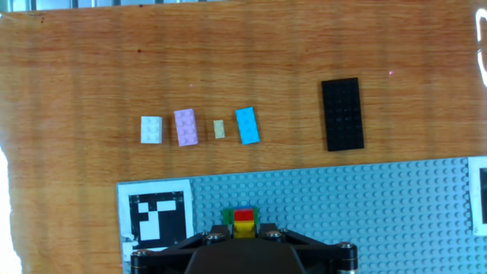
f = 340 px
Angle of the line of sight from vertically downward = 2 degrees
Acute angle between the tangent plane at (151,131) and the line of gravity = 88 degrees
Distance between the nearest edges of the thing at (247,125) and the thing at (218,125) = 1.2 cm
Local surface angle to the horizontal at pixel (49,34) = 0 degrees
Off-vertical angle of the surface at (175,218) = 89 degrees
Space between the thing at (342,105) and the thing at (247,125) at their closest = 6.0 cm
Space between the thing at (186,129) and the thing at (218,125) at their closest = 1.5 cm
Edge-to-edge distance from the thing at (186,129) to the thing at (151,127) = 1.4 cm
